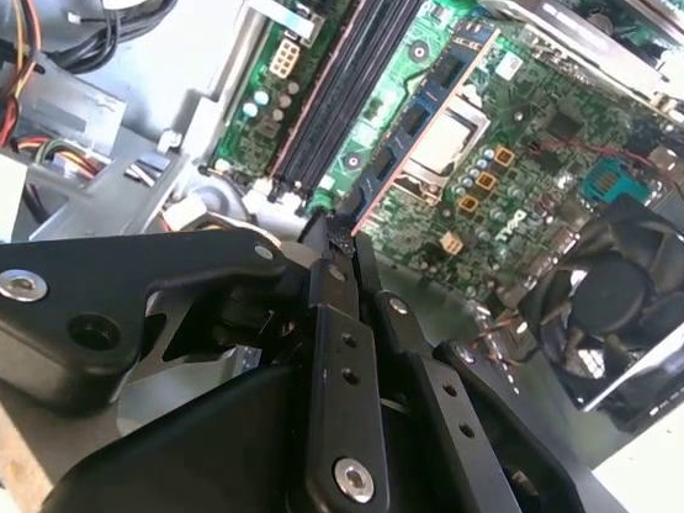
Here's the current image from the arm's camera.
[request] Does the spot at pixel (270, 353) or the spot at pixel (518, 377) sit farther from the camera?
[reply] the spot at pixel (518, 377)
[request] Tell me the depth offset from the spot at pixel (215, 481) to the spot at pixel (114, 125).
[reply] 197 mm
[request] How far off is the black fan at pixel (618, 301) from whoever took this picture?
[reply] 255 mm
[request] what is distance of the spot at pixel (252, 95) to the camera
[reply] 294 mm
